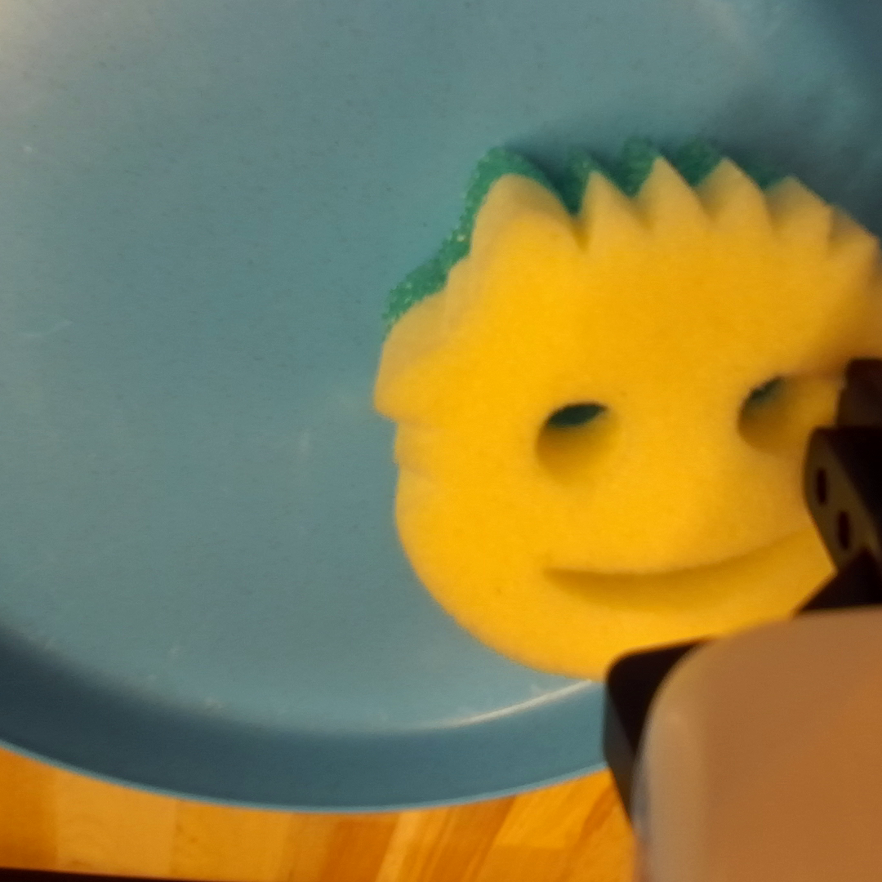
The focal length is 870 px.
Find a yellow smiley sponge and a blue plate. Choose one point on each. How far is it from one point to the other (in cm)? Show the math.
Yellow smiley sponge: pixel (636, 317), depth ≈ 13.9 cm
Blue plate: pixel (113, 197), depth ≈ 15.5 cm
Gap in the image plane ≈ 9.5 cm
Depth gap = 15.5 - 13.9 = 1.6 cm
Distance = √(gap in the image plane² + depth gap²) = √(9.5² + 1.6²) = 9.6 cm
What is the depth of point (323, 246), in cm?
16.4
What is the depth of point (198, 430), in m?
0.187
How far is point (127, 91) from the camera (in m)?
0.145
